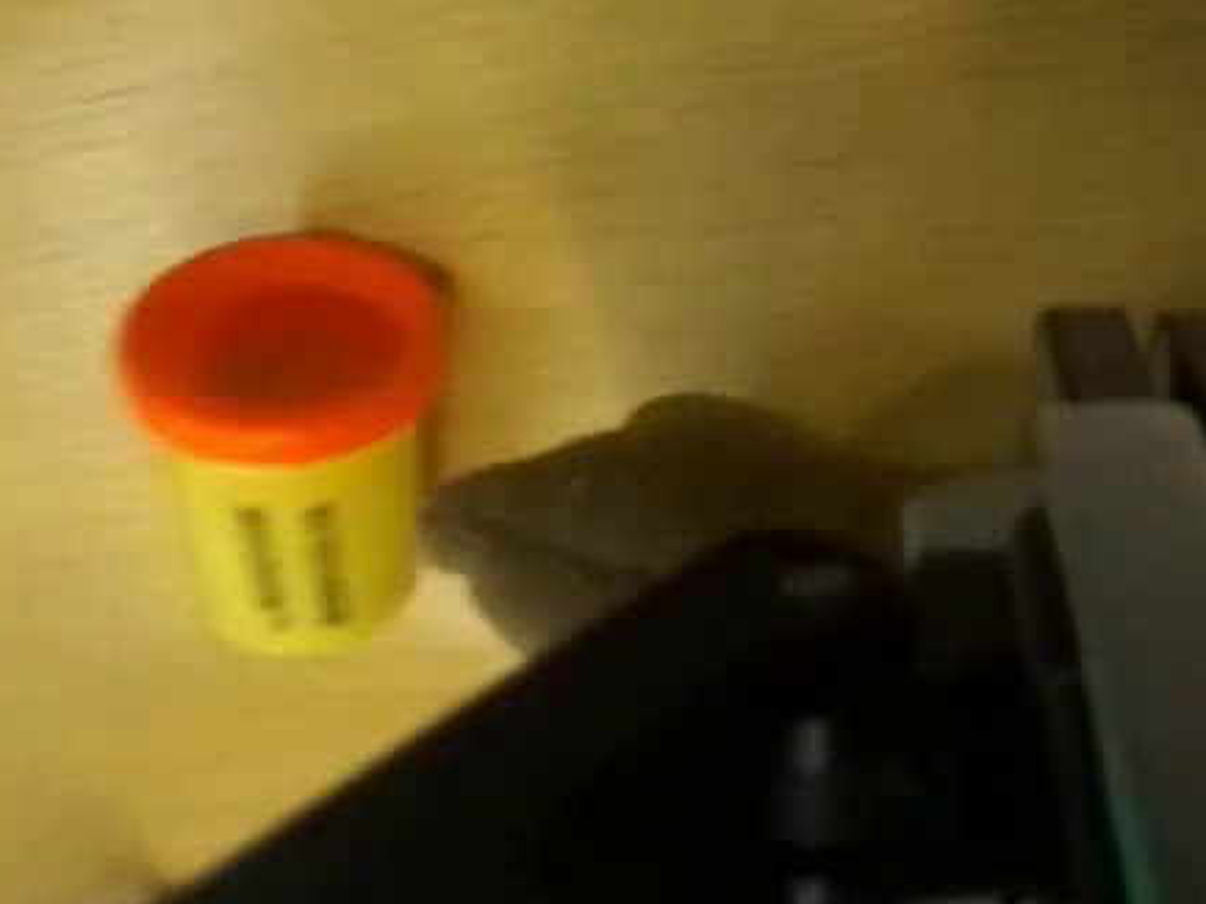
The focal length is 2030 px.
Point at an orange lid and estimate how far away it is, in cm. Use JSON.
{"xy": [284, 342], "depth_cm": 30.9}
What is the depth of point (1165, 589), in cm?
11.3
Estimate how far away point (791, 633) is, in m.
0.113
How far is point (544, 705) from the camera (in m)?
0.107
